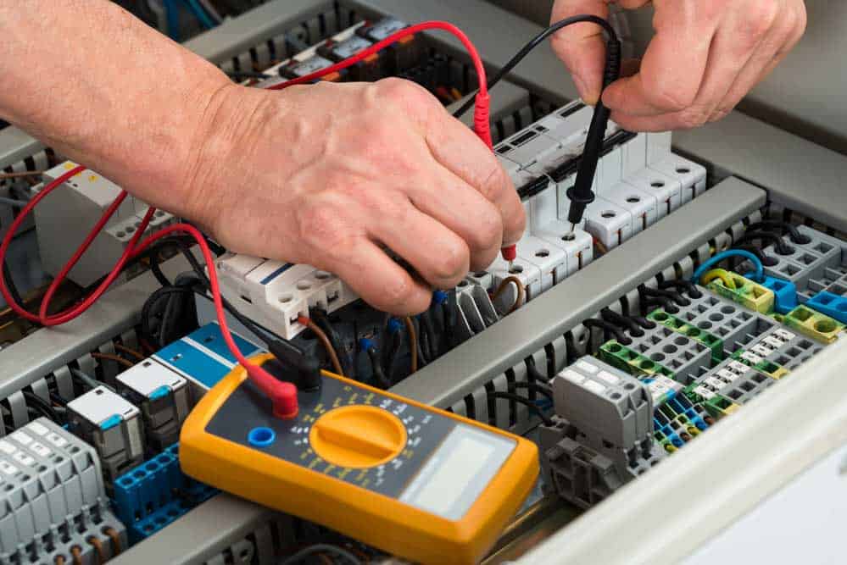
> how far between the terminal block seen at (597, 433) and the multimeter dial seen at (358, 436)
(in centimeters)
13.5cm.
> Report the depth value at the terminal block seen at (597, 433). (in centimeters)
112.2cm.
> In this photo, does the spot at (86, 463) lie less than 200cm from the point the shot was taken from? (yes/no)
Yes.
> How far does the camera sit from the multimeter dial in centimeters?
108.0cm.
